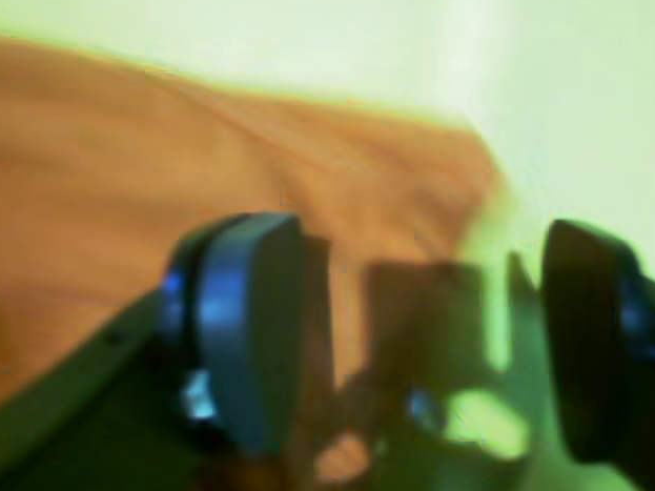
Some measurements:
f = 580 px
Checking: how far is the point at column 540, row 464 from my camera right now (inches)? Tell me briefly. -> In this image, the depth of the point at column 540, row 464 is roughly 6.3 inches.
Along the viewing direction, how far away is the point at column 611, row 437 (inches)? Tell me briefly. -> The point at column 611, row 437 sits 3.3 inches from the camera.
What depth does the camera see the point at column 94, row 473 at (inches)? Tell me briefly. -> Along the camera's viewing axis, the point at column 94, row 473 is 2.8 inches out.
